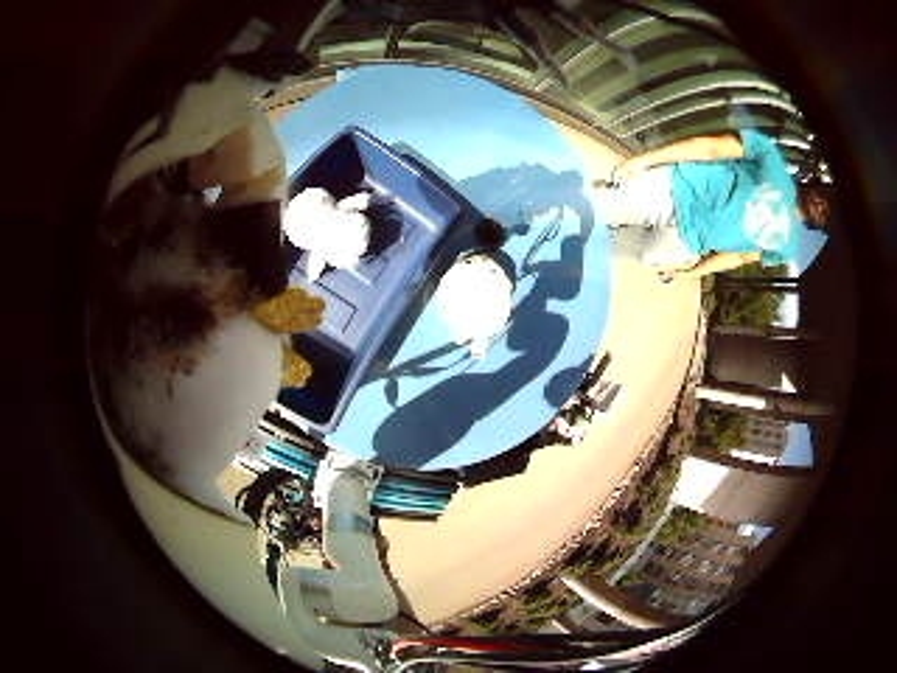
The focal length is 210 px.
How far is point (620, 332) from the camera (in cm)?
224.0
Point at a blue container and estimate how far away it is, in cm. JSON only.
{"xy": [371, 298], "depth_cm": 34.3}
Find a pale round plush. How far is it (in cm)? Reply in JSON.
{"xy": [475, 293], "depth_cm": 32.7}
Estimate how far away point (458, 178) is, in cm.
40.8
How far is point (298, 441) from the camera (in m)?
0.321
